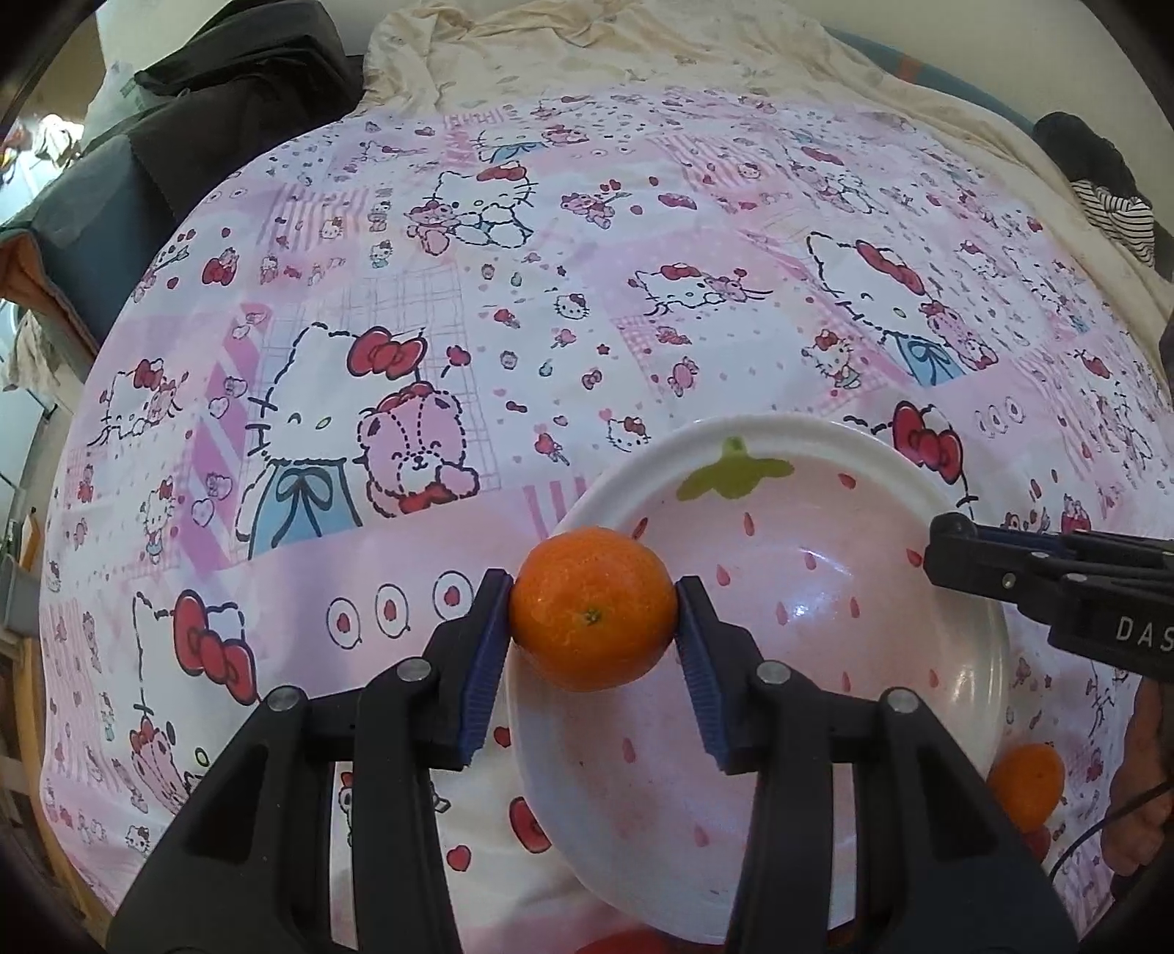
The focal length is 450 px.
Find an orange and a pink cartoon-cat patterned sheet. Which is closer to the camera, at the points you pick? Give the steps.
Orange: at (593, 601), depth ≈ 9.8 cm
Pink cartoon-cat patterned sheet: at (397, 343), depth ≈ 19.9 cm
Compare the depths: 9.8 < 19.9
Closer: orange
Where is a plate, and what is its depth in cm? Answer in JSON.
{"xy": [800, 521], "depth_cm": 17.1}
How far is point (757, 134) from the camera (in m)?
0.350
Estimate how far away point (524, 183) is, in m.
0.289
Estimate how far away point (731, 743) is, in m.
0.062
